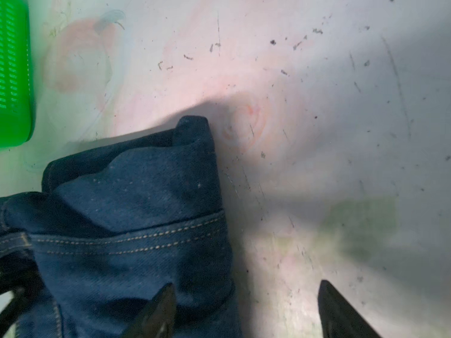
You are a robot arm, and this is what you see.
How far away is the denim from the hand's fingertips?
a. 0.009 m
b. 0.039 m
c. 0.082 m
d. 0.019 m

c

